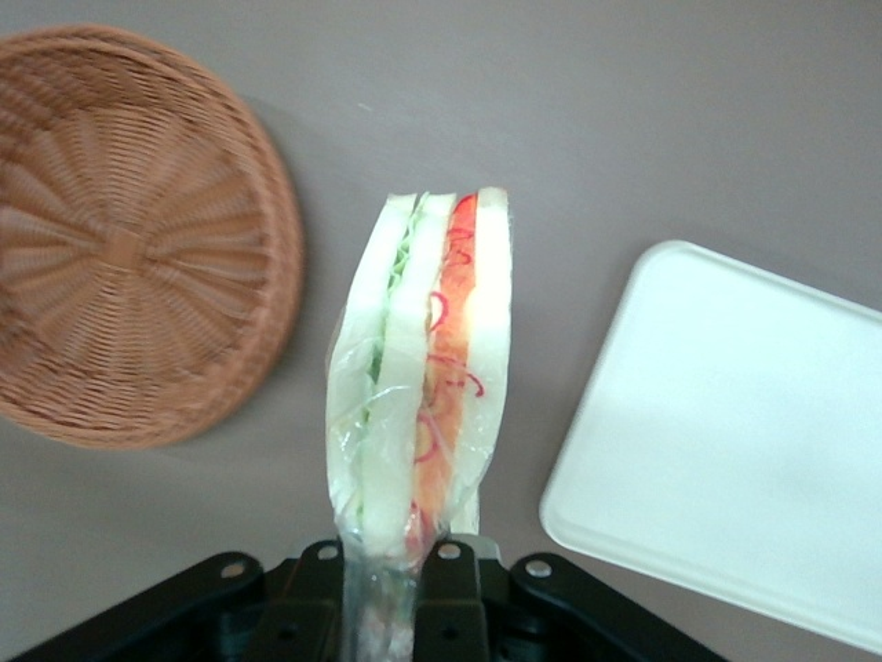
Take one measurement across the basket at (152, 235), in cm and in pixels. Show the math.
Physical size ~ 27.9 cm
Edges: (151, 42), (151, 446)
Size in pixels = 446 - 42 = 404 px
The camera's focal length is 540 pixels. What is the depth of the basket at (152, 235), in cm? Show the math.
Distance = focal length * physical size / size in pixels = 540 * 27.9 / 404 = 37.3 cm
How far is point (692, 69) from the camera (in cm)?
39.8
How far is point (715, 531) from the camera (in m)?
0.449
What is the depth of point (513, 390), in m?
0.437
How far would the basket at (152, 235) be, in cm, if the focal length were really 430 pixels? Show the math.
Distance = focal length * physical size / size in pixels = 430 * 27.9 / 404 = 29.7 cm
